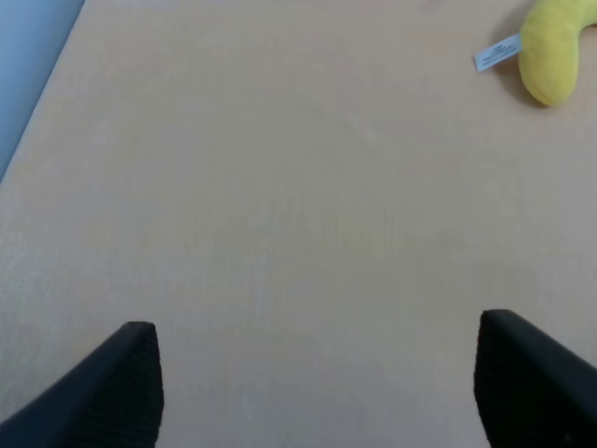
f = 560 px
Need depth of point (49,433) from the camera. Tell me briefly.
Close to 0.074 m.
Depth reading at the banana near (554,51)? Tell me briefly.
It's 0.305 m away.
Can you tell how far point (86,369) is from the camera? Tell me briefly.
I'd say 0.091 m.
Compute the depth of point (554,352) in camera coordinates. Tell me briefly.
Maybe 0.092 m.
